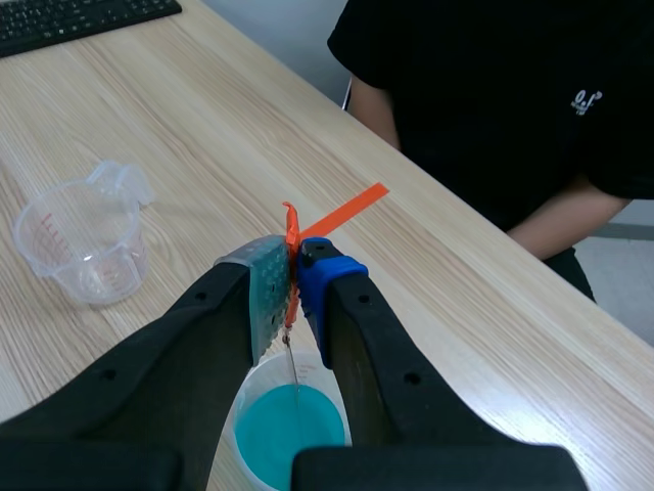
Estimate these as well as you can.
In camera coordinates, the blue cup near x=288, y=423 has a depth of 310 millimetres.
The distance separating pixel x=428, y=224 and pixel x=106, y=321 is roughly 355 millimetres.
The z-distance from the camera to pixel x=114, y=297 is 363 millimetres.
